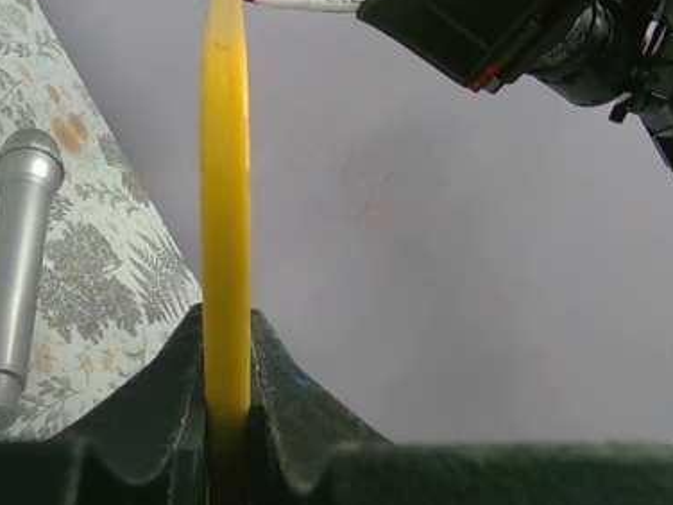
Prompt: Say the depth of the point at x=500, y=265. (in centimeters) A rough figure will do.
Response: The camera is separated from the point at x=500, y=265 by 75 centimeters.

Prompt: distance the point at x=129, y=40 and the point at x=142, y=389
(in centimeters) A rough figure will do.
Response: The point at x=142, y=389 lies at a distance from the point at x=129, y=40 of about 73 centimeters.

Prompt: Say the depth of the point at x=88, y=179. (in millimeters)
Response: The camera sees the point at x=88, y=179 at a depth of 619 millimeters.

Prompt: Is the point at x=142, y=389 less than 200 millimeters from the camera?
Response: Yes

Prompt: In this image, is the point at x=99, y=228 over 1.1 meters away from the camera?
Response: No

